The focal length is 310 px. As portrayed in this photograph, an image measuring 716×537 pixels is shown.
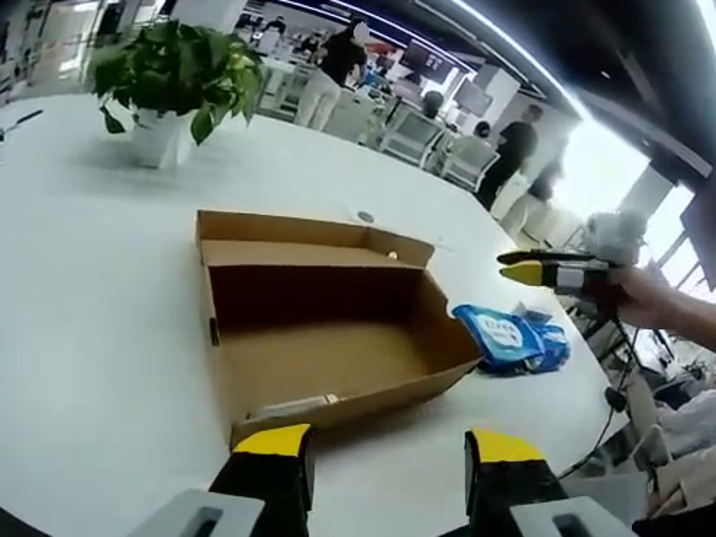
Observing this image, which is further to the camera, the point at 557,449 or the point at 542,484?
the point at 557,449

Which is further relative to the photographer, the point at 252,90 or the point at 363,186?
the point at 363,186

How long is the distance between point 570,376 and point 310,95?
2796 mm

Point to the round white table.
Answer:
(58,318)

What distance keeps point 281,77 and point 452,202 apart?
2.692 meters

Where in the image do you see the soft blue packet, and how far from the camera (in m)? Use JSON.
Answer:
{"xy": [510, 338], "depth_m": 0.473}

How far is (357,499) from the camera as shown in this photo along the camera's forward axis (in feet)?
0.762

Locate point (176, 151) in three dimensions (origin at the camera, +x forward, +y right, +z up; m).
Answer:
(0.501, -0.367, 0.236)

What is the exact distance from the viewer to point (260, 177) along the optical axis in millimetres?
619

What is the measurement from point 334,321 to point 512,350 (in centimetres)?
30.2

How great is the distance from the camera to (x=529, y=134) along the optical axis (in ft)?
8.791

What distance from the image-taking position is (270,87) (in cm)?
278.7

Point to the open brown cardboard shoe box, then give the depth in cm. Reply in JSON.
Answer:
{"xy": [326, 333], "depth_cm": 38.1}

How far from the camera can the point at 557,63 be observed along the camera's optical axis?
3.053 meters

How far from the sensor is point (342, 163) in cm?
89.0

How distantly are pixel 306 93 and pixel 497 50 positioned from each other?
3.705m

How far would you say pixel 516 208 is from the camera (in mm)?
3677

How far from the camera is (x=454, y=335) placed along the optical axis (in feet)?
1.231

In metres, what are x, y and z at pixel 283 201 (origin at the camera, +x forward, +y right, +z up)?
(0.585, -0.149, 0.134)

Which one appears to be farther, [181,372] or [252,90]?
[252,90]
